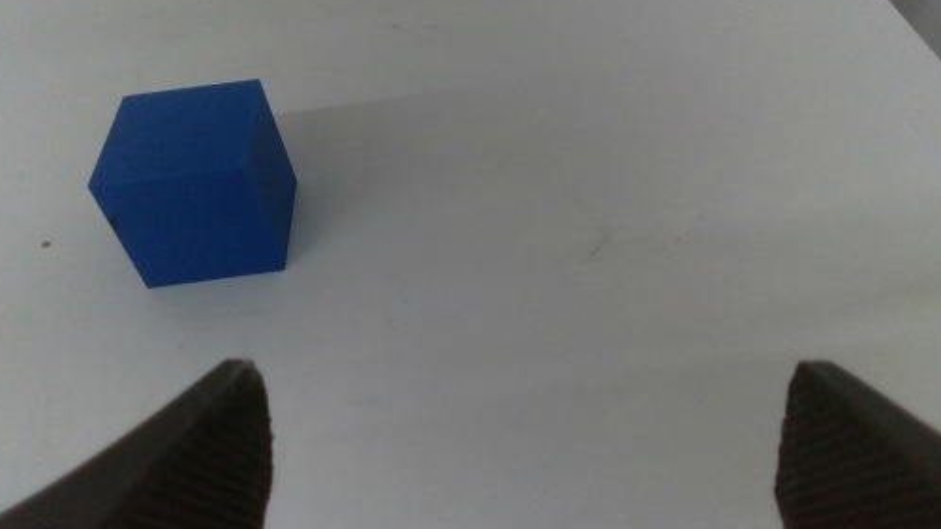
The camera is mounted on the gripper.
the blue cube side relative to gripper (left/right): Left
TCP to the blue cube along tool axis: 159 millimeters
